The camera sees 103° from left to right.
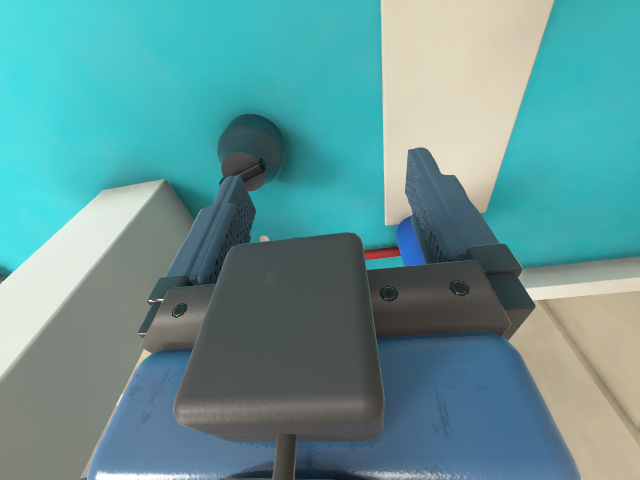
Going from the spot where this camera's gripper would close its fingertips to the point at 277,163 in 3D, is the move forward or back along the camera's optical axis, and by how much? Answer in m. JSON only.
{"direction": "forward", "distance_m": 0.047}

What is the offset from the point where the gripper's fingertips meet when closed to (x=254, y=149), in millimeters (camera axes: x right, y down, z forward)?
(-49, -30, 28)

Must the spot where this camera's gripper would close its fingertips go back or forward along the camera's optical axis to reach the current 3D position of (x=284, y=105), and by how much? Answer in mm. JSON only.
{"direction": "forward", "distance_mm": 45}

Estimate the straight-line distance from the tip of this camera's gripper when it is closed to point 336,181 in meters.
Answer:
0.094

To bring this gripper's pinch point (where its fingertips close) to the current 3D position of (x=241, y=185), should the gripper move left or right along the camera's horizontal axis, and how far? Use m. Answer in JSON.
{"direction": "left", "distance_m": 0.049}

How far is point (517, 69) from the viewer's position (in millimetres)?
180

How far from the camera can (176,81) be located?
188 mm

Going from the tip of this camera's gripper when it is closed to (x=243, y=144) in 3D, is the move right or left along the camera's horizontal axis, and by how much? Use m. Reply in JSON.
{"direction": "left", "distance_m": 0.057}

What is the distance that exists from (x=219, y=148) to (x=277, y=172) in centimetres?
4.6

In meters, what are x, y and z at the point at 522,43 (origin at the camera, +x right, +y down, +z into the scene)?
(0.134, -0.130, 0.170)

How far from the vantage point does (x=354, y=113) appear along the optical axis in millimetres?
203

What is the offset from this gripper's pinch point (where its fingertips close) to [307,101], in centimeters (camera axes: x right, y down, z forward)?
(-1.2, -7.2, 4.2)

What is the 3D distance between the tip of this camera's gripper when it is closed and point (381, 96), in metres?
0.095

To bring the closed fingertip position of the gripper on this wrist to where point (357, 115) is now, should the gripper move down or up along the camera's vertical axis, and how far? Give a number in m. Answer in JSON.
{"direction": "up", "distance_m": 0.064}

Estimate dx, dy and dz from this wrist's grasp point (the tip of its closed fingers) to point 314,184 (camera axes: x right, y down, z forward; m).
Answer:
(-0.008, -0.019, 0.093)

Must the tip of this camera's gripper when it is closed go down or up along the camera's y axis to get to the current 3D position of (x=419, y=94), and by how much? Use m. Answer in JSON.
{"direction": "up", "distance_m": 0.074}

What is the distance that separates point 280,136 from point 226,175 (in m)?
0.055

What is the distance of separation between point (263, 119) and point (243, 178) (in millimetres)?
55

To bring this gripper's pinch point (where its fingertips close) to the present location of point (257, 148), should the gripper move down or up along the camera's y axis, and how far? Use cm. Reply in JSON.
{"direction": "up", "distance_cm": 3.2}

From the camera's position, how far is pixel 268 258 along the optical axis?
5.5 cm
